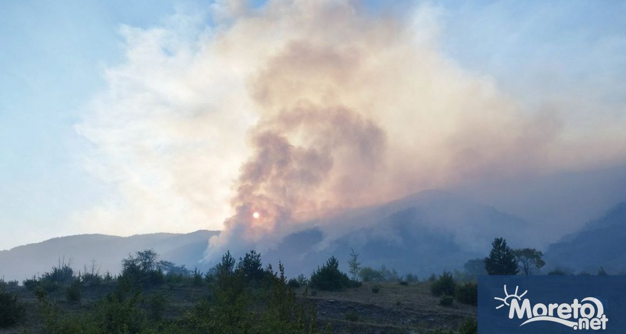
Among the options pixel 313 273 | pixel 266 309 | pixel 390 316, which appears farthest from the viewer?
pixel 313 273

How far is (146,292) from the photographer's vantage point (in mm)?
25590

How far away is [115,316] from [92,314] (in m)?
4.42

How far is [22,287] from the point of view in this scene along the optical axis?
96.6 feet

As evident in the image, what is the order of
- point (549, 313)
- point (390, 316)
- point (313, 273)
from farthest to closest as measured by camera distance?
point (313, 273), point (390, 316), point (549, 313)

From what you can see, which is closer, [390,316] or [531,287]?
[531,287]

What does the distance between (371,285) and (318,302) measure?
38.8 ft

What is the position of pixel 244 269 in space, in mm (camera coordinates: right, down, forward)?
(-5268, 7907, 30073)

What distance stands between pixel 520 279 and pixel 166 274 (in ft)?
99.9

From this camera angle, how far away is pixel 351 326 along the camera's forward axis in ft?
50.2

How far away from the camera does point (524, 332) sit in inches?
506

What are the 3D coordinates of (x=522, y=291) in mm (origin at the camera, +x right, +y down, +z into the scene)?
(5953, 3562, 11095)

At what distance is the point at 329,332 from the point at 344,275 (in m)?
23.9

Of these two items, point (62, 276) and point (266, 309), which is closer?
point (266, 309)

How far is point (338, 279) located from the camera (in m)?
30.7

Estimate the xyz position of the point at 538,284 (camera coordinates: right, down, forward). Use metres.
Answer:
(6.51, 3.39, 11.23)

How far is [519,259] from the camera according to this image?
52.6 m

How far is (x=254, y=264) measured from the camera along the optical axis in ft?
102

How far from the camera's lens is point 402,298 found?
25.5 meters

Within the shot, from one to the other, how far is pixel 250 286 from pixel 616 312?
19937 mm

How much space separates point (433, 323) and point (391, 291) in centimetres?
1331

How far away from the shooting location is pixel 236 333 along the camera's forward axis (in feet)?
29.9

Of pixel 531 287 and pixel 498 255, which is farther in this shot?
pixel 498 255
